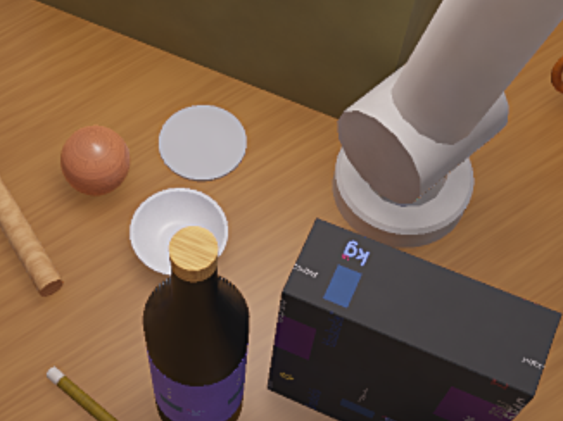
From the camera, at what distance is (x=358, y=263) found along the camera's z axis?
0.702 m

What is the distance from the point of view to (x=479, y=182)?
98.8 centimetres

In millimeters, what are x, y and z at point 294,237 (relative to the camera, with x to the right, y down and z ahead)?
(11, 25, 948)

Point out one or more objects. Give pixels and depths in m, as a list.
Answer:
- coaster (202, 144): 0.986 m

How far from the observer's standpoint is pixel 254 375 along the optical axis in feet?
2.890

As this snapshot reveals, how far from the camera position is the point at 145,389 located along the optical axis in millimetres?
868

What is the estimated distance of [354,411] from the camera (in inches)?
32.63

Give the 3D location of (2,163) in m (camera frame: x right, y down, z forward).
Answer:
(-0.276, -0.047, 0.967)

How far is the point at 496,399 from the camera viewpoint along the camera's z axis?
27.27 inches

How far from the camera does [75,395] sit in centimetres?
84.9

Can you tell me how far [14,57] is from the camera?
102.8 centimetres
